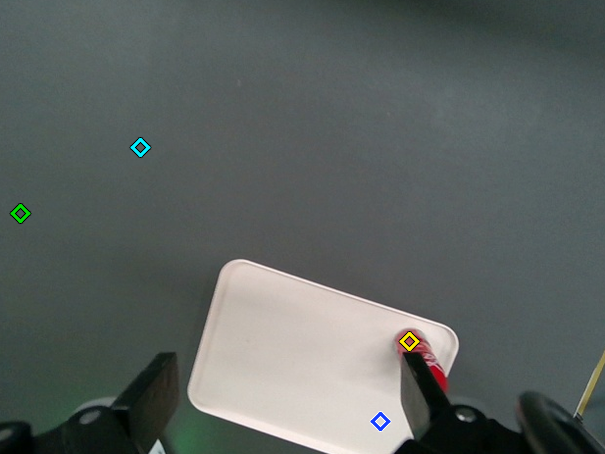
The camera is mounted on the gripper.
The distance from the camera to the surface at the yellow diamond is 21.0 inches.
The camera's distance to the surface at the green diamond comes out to 22.7 inches.
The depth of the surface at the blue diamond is 23.0 inches.
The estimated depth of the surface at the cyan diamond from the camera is 21.7 inches.
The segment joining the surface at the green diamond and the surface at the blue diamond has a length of 25.2 inches.
